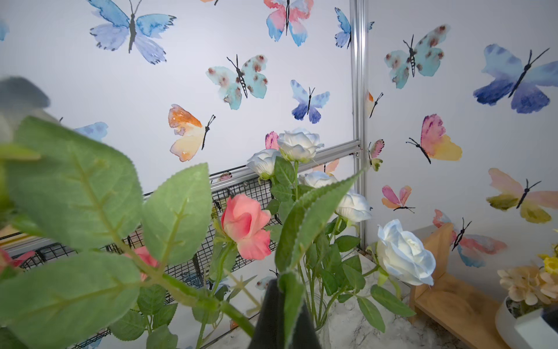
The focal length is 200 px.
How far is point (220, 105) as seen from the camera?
1.506 ft

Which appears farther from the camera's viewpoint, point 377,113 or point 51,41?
point 377,113

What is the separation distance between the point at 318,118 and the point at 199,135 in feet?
1.125

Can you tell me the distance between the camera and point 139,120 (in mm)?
391

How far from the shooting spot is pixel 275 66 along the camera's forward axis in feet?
1.635

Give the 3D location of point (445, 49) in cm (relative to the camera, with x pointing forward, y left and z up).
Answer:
(45.6, -38.1, 28.0)

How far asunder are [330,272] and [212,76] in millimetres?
446

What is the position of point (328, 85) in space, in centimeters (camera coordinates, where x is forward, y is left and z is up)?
(58.8, -14.0, 25.8)

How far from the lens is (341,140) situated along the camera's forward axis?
655mm

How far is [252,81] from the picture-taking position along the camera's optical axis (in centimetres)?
48.0

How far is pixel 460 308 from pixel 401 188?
30.3 cm

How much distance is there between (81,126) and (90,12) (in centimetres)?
17.7

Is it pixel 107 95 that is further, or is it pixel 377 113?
pixel 377 113

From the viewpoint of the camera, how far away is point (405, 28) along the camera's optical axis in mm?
510

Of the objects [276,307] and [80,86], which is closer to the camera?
[276,307]

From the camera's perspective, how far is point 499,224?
1.453ft

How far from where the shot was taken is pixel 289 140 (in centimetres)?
32.3

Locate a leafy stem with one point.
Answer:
[187,296]
